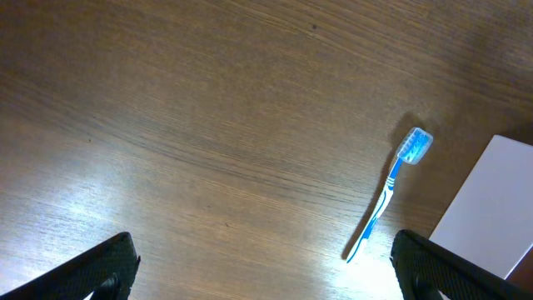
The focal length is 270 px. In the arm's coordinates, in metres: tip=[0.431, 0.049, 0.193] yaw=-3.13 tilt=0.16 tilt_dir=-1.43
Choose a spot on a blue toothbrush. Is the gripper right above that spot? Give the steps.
Blue toothbrush: pixel (417, 141)
Spot straight below the gripper: (270, 125)
Offset right in the image ≈ 0.152 m
Offset up in the image ≈ -0.011 m
Image right, in the arm's axes = (cos(yaw), sin(yaw)) = (cos(-3.13), sin(-3.13)) = (-1.000, -0.012)
Image up, in the arm's axes = (-sin(yaw), cos(yaw)) = (0.012, -1.000)
Move = offset right * image right + offset up * image up = 0.152 * (-1.000, -0.012) + (-0.011) * (0.012, -1.000) = (-0.152, 0.009) m
New position = tip + move = (0.431, 0.049) + (-0.152, 0.009) = (0.279, 0.058) m
Length of the move = sqrt((-0.152)^2 + 0.009^2) = 0.152 m
Lined up (within 0.02 m)? 0.152 >= 0.02, so no
